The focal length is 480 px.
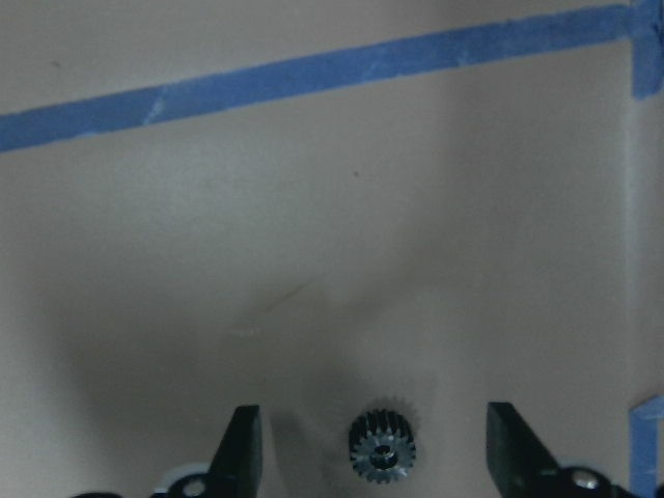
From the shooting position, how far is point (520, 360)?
160 millimetres

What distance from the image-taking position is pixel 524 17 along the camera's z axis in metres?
0.132

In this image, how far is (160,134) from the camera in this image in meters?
0.139

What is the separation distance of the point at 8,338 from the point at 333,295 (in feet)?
0.345

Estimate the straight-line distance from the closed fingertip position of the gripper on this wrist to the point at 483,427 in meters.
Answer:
0.040

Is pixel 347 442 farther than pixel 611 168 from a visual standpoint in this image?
Yes

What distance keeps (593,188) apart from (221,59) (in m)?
0.116

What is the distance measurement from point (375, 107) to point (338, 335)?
2.82 inches

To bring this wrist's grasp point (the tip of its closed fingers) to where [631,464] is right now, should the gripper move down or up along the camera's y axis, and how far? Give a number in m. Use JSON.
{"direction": "down", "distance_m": 0.019}

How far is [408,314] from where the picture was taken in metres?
0.155

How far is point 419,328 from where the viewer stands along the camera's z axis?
15.6 cm

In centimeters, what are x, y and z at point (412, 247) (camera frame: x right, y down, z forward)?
(2.4, -0.1, 14.9)

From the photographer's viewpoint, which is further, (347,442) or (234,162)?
(347,442)

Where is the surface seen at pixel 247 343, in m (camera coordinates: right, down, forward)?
(-0.028, 0.030, 0.156)

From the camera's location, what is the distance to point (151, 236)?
146 millimetres

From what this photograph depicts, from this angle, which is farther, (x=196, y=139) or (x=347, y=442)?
(x=347, y=442)

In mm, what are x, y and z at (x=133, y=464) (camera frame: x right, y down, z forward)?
(-70, 74, 167)

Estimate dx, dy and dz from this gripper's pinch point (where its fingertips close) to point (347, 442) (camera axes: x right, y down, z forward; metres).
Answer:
(-0.008, 0.009, 0.006)

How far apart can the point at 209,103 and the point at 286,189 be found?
0.107 feet

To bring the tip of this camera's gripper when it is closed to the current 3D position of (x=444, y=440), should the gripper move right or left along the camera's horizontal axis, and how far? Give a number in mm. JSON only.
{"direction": "right", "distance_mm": 26}

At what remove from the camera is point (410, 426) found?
0.165 meters

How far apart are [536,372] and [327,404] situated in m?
0.071

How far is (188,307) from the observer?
152 mm

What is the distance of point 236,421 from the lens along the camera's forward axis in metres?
0.139

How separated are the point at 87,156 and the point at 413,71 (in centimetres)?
9.7
